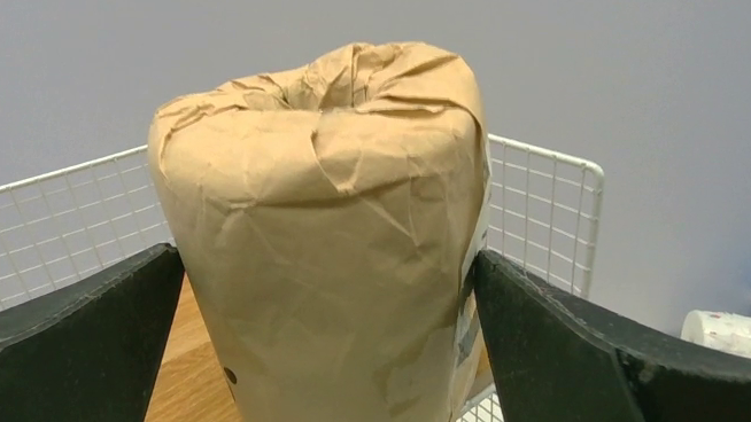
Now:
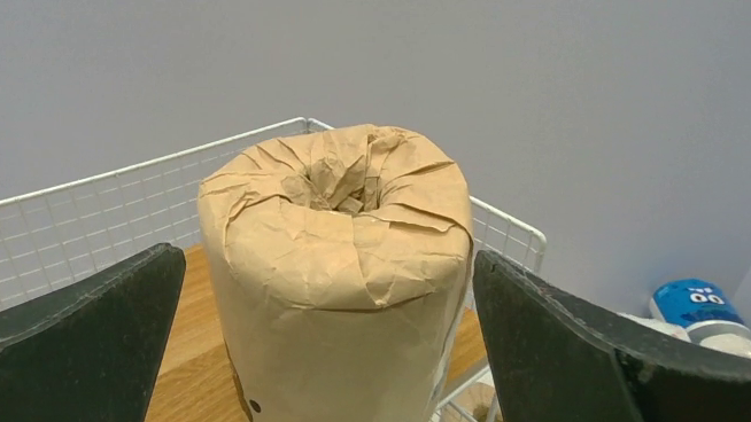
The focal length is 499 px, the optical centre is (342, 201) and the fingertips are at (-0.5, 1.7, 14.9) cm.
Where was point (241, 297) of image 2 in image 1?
[181, 214]
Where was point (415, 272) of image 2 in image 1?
[391, 147]
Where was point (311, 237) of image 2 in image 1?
[263, 132]
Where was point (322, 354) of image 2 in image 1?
[286, 280]
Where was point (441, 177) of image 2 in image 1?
[441, 72]
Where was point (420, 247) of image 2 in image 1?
[402, 125]
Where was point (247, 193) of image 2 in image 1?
[200, 107]
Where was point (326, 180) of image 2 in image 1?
[308, 102]
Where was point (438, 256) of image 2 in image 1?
[425, 131]
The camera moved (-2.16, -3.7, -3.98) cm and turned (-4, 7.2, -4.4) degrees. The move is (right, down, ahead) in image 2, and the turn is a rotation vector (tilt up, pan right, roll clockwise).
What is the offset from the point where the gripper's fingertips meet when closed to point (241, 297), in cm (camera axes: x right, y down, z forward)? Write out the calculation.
In image 1: (181, 214)
Lens distortion: small
Without the rotation = (181, 214) rotated by (4, -7.2, 4.4) degrees = (109, 163)
Parallax in y = 163 - 297 = -134 px
Pixels from centre = 163 - 201 = -38 px
Depth = (focal length * move down - pixels from centre * move ahead) / parallax = (499 * (-3.7) - (-38) * (-3.98)) / (-134) = (-1846.3 - 151.24) / (-134) = -1997.54 / (-134) = 14.9 cm
Right of the camera = (x - centre x) * depth / focal length = (241 - 342) * 14.9 / 499 = -3.0 cm
Down from the camera = (y - centre y) * depth / focal length = (297 - 201) * 14.9 / 499 = 2.9 cm
From the fingertips = (right, down, depth) - fingertips = (-3.0, 2.9, 14.9) - (-0.5, 1.7, 14.9) = (-2.5, 1.2, 0.0) cm
If I closed now, would that point be between the fingertips? maybe
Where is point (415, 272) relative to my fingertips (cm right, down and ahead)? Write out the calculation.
In image 1: (391, 147)
Lens distortion: small
Without the rotation = (391, 147) rotated by (4, -7.2, 4.4) degrees = (334, 113)
Parallax in y = 113 - 272 = -159 px
Pixels from centre = 113 - 201 = -88 px
Depth = (focal length * move down - pixels from centre * move ahead) / parallax = (499 * (-3.7) - (-88) * (-3.98)) / (-159) = (-1846.3 - 350.24) / (-159) = -2196.54 / (-159) = 13.8 cm
Right of the camera = (x - centre x) * depth / focal length = (415 - 342) * 13.8 / 499 = 2.0 cm
Down from the camera = (y - centre y) * depth / focal length = (272 - 201) * 13.8 / 499 = 2.0 cm
From the fingertips = (right, down, depth) - fingertips = (2.0, 2.0, 13.8) - (-0.5, 1.7, 14.9) = (2.5, 0.3, -1.1) cm
If I closed now, would that point be between the fingertips? maybe
